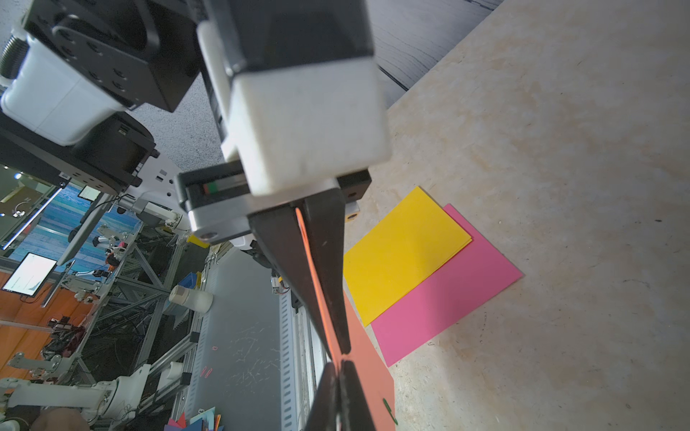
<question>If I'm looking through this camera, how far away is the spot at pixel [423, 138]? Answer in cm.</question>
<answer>49.0 centimeters</answer>
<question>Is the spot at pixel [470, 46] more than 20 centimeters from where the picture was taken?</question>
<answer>yep</answer>
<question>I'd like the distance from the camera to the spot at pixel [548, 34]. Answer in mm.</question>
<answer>406 millimeters</answer>
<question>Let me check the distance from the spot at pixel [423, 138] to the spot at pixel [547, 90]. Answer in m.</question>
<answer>0.192 meters</answer>
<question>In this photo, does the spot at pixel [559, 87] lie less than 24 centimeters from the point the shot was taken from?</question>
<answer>nope</answer>
